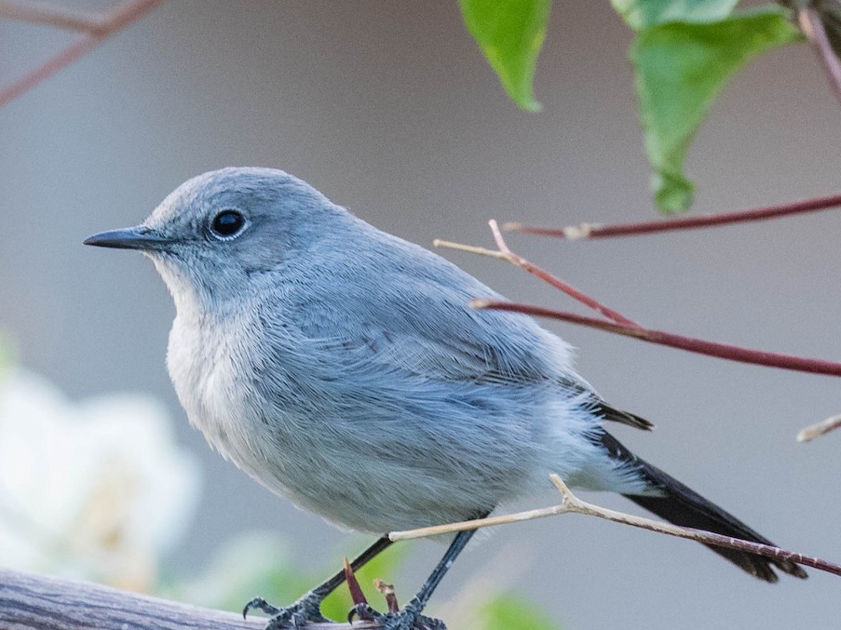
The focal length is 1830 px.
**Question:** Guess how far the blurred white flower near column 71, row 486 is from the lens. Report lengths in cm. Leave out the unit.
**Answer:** 39.4

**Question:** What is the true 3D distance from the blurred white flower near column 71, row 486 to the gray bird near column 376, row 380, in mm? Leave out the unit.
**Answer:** 93

